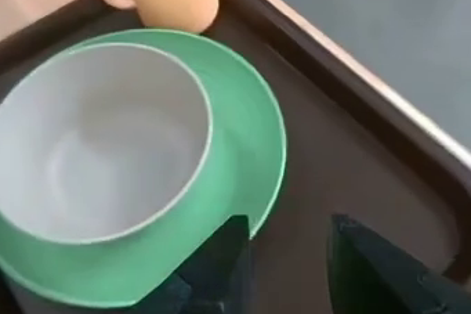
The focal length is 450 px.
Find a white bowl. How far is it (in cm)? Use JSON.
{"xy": [94, 151], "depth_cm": 39.3}
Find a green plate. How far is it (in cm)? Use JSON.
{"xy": [101, 275], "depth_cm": 33.7}
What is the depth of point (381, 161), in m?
0.387
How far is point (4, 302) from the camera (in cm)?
33.2
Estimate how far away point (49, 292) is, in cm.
30.5
